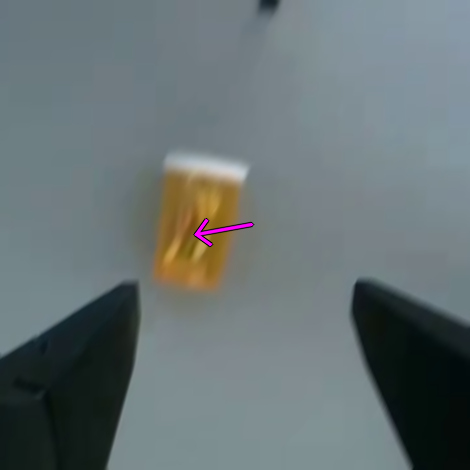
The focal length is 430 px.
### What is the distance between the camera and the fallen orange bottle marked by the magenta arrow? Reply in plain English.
From the look of it, the fallen orange bottle marked by the magenta arrow is 9.4 in from the camera.

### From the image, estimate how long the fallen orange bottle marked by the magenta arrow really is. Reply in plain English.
In real life, the fallen orange bottle marked by the magenta arrow is about 3.2 in long.

